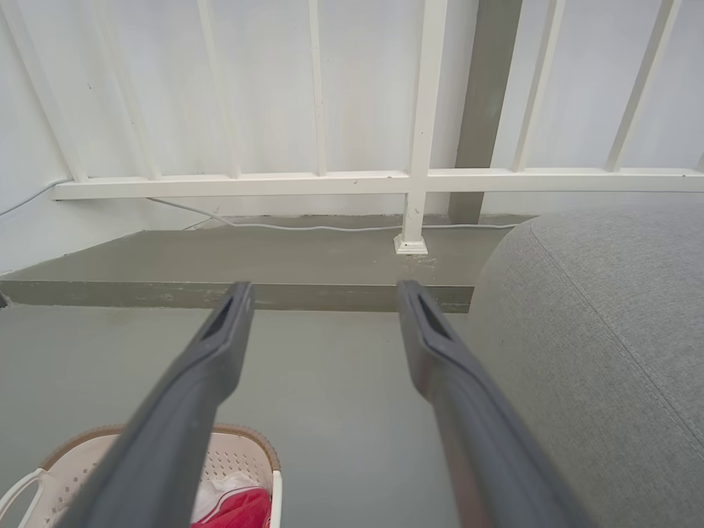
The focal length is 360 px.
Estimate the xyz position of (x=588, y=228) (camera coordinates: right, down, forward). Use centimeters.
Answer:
(24.8, -3.7, 40.3)

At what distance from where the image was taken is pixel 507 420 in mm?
69

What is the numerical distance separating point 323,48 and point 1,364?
0.974m

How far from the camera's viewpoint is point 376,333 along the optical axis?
0.724 metres

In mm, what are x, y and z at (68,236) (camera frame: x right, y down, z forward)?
(-716, -70, 827)

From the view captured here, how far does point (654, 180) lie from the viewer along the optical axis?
72.5 centimetres

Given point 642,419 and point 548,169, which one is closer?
point 642,419

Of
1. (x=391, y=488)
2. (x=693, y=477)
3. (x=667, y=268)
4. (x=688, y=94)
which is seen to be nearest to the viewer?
(x=693, y=477)

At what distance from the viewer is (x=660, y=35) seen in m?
0.621

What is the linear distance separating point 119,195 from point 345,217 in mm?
565

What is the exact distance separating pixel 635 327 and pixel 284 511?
43.6 cm

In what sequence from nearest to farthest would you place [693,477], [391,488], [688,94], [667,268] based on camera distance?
[693,477], [667,268], [391,488], [688,94]

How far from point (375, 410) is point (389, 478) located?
0.348ft

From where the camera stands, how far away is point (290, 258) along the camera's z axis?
82.5cm

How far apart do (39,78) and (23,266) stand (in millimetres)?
443

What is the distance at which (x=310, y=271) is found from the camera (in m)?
0.784

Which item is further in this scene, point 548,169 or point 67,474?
point 548,169

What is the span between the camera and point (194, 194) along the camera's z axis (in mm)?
769

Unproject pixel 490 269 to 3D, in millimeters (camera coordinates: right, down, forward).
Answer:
(181, 7, 497)

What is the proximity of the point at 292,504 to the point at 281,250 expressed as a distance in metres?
0.532

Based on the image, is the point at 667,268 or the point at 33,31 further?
the point at 33,31

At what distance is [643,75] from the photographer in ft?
2.160

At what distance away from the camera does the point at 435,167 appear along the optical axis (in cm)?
99.8
